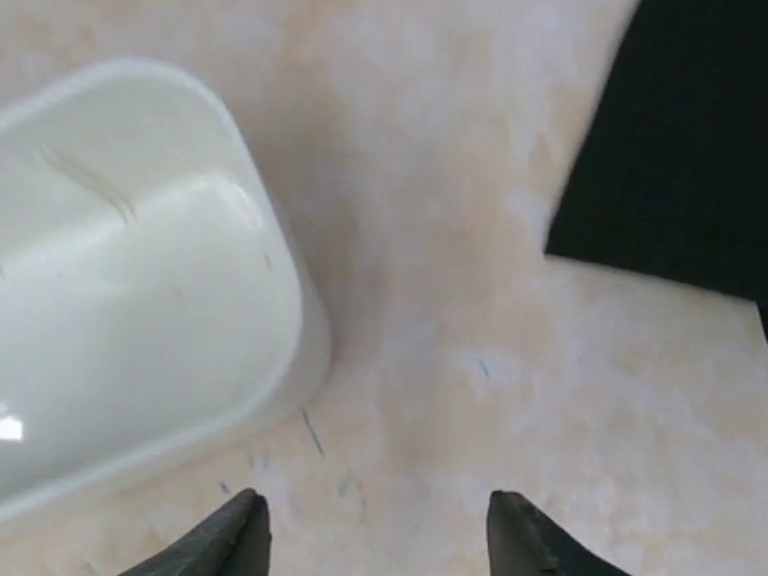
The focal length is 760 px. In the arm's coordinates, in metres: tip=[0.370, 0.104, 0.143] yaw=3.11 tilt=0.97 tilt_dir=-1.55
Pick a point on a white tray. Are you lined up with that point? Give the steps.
White tray: pixel (23, 324)
Going straight down, the gripper lands at: (410, 490)
Gap right in the image ≈ -0.144 m
Gap up in the image ≈ 0.059 m
Image right, in the arm's axes = (cos(yaw), sin(yaw)) = (cos(3.11), sin(3.11)) = (-1.000, 0.032)
Image up, in the arm's axes = (-sin(yaw), cos(yaw)) = (-0.032, -1.000)
Move = gap right × image right + gap up × image up = -0.144 × (-1.000, 0.032) + 0.059 × (-0.032, -1.000) = (0.142, -0.064) m
Target = tip + move = (0.370, 0.104) + (0.142, -0.064) = (0.512, 0.040) m
Distance to move = √(0.142² + (-0.064)²) = 0.156 m
Lined up (within 0.02 m)? 0.156 ≥ 0.02, so no
